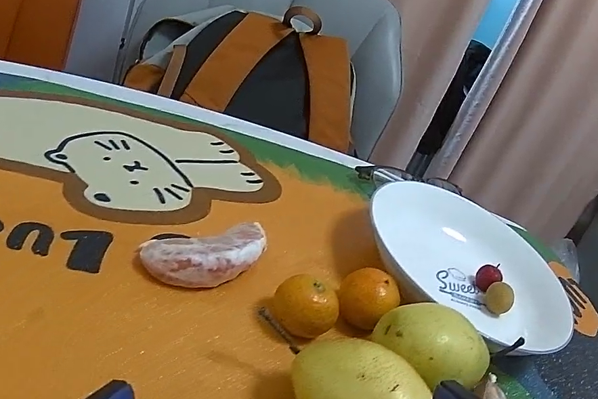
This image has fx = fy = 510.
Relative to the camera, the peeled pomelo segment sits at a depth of 0.30 meters.
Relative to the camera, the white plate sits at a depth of 0.45 meters.
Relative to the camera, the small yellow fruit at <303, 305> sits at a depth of 0.30 meters.
